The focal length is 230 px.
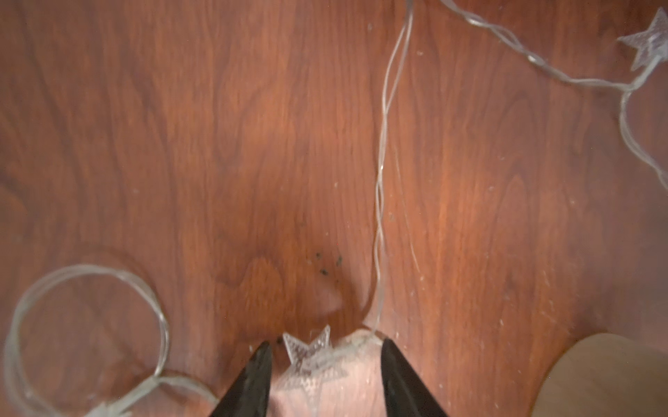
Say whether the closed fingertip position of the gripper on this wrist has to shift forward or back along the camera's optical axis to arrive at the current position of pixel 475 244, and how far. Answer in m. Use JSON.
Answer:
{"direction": "forward", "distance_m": 0.026}

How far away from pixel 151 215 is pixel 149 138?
26mm

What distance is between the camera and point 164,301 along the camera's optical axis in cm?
9.0

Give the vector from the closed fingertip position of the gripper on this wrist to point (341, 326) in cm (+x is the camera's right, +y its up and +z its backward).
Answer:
(0.6, 0.3, -1.1)

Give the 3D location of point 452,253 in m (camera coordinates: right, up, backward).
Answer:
(0.062, -0.018, -0.118)

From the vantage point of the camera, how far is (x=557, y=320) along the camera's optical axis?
0.452 ft

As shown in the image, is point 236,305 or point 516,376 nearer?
point 236,305

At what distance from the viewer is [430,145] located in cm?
11.2

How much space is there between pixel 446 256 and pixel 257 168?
0.322ft

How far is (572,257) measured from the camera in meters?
0.14

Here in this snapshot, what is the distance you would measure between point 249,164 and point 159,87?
40 millimetres

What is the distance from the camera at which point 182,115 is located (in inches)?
3.45

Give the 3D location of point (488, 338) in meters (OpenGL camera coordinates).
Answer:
(0.087, -0.062, -0.127)

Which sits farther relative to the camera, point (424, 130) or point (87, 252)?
point (424, 130)

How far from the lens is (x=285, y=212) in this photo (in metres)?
0.10

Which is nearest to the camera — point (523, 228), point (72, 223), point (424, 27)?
point (72, 223)

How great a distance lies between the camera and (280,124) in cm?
9.6

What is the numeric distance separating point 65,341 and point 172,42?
0.11 metres

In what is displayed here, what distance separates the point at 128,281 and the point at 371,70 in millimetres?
125

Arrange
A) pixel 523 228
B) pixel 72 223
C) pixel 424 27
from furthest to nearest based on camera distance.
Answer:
pixel 523 228 > pixel 424 27 > pixel 72 223

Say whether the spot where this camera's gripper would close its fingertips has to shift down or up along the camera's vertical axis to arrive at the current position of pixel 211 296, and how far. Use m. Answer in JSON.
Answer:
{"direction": "up", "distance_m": 0.020}

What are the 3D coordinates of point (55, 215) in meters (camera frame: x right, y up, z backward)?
(-0.094, 0.000, -0.081)

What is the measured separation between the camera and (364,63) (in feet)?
0.34

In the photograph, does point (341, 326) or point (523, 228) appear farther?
point (523, 228)

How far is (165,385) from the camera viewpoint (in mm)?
92

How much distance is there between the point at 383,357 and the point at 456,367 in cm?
6.2

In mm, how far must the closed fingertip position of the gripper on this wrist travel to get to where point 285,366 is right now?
23
